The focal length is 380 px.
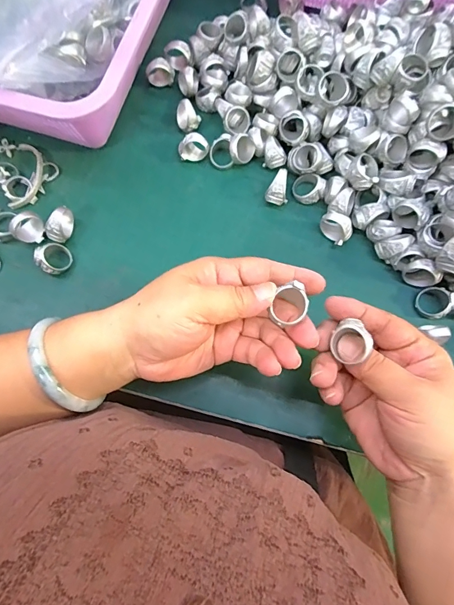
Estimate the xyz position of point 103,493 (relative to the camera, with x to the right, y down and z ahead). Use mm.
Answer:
(-55, 85, 164)

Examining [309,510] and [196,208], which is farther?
[196,208]

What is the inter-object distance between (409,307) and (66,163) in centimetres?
33.2

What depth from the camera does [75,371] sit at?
0.743 feet

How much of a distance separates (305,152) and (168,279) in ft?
0.653

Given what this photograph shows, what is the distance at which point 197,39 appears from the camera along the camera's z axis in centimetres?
36.3

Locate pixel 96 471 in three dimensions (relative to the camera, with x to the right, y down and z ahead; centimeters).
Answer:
(-6.1, 8.0, 17.3)

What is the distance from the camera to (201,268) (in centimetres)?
23.4

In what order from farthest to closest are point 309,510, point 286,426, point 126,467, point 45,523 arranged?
1. point 286,426
2. point 309,510
3. point 126,467
4. point 45,523

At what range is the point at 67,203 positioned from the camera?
0.333 meters

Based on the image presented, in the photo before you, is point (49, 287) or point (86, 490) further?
point (49, 287)

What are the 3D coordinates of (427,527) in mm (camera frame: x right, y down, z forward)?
(120, 135, 227)

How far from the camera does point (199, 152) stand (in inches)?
13.70

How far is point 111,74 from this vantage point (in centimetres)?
28.0

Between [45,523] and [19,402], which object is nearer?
[45,523]

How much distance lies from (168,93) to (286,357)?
298 millimetres

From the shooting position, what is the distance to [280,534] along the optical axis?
0.587 ft

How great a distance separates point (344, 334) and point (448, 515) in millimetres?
118

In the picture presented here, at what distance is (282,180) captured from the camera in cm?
32.4

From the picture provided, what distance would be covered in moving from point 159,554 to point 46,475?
2.39 inches

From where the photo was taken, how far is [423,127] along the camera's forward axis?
31.0 centimetres

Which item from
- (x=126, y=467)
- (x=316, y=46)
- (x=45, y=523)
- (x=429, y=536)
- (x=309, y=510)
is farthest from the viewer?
(x=316, y=46)
